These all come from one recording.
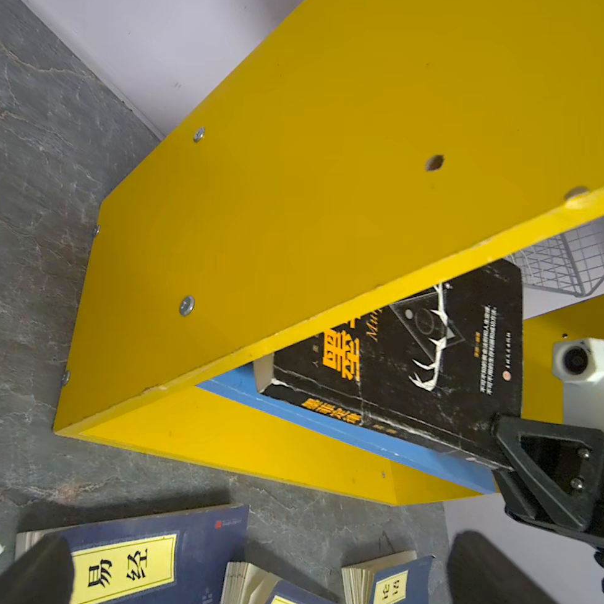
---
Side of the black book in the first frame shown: right.
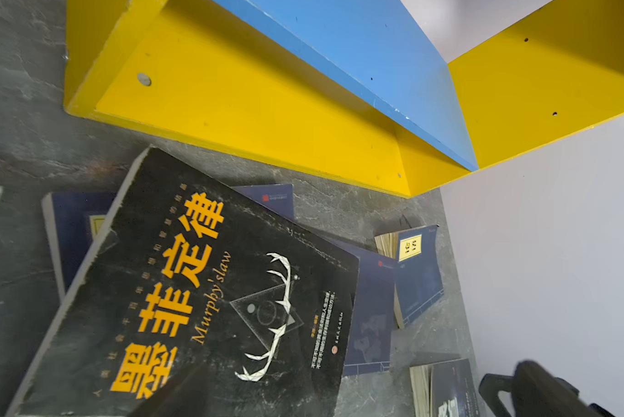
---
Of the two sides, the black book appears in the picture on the left.
